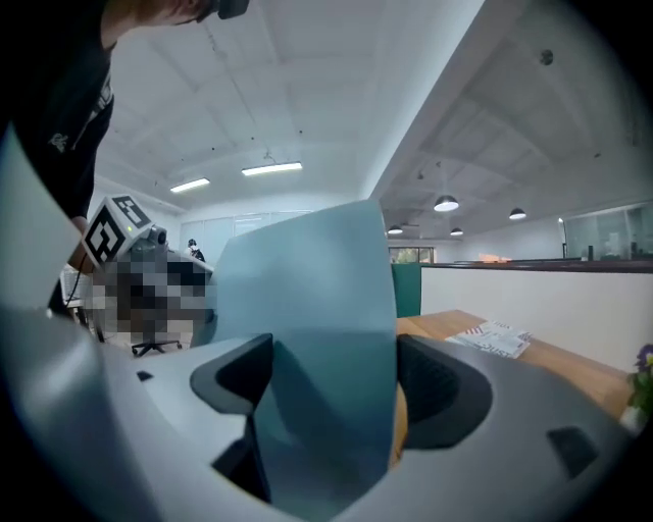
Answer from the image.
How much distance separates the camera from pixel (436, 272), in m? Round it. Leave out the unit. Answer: 0.83
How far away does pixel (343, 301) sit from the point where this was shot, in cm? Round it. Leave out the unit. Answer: 9
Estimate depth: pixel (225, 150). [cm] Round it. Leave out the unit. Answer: 258
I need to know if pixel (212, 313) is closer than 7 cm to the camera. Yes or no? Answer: no
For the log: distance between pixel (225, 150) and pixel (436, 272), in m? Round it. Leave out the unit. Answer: 4.30
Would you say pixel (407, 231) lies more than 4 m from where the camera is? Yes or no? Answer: yes
